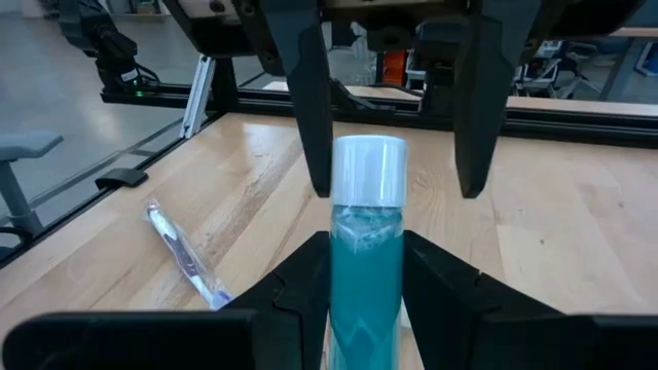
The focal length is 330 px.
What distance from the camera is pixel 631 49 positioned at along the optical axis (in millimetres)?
1846

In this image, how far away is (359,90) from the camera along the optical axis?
2.048 ft

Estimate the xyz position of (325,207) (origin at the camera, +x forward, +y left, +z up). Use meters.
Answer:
(0.350, 0.005, -0.022)

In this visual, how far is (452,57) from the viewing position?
0.443 meters

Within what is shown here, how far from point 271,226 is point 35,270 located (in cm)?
20.6

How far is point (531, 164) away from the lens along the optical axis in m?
0.407

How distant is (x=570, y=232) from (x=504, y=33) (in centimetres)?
28.1

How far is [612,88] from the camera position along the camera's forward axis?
2.011 m

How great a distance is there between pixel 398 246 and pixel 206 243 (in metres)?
0.257

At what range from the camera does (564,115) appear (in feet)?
1.585

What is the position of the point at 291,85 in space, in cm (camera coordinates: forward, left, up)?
(10.6, 1.2, 3.2)

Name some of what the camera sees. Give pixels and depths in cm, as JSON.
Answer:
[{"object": "white cap", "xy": [367, 169], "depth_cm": 9.0}]

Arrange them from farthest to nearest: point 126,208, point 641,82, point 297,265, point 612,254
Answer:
1. point 641,82
2. point 126,208
3. point 612,254
4. point 297,265

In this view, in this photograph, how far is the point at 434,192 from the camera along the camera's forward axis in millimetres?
365

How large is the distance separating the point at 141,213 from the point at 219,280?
0.144 meters

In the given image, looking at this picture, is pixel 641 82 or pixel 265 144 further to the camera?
pixel 641 82

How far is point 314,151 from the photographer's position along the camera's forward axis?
0.102 m

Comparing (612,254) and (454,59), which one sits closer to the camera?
(612,254)
